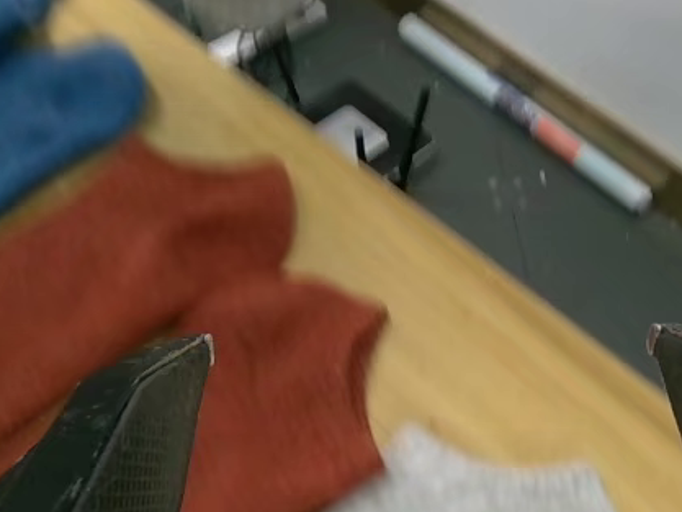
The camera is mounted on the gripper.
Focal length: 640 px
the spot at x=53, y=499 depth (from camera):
0.061 m
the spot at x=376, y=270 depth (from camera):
0.298 m
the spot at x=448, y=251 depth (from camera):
0.306 m
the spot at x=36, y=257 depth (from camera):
0.288 m
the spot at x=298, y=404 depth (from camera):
0.254 m
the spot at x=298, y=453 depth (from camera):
0.240 m
